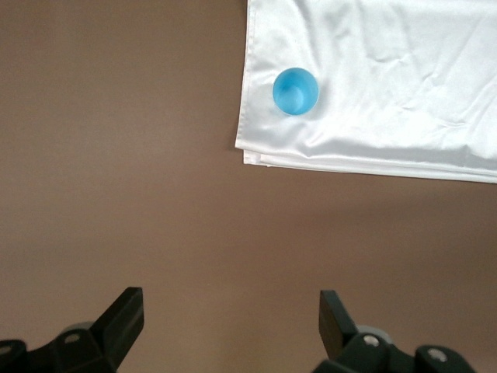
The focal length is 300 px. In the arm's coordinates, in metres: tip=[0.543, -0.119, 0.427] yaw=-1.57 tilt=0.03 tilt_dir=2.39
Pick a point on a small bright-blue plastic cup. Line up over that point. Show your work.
Small bright-blue plastic cup: pixel (296, 89)
Going straight down, the gripper lands at: (250, 197)
Gap right in the image ≈ 0.083 m
Gap up in the image ≈ 0.193 m
Image right, in the arm's axes = (cos(yaw), sin(yaw)) = (cos(-1.57), sin(-1.57)) = (0.001, -1.000)
Image up, in the arm's axes = (-sin(yaw), cos(yaw)) = (1.000, 0.001)
Move = gap right × image right + gap up × image up = 0.083 × (0.001, -1.000) + 0.193 × (1.000, 0.001) = (0.193, -0.083) m
Goal = tip + move = (0.543, -0.119) + (0.193, -0.083) = (0.736, -0.202) m
Length of the move = √(0.193² + (-0.083)²) = 0.210 m
Lined up already (within 0.02 m)? 0.210 ≥ 0.02, so no
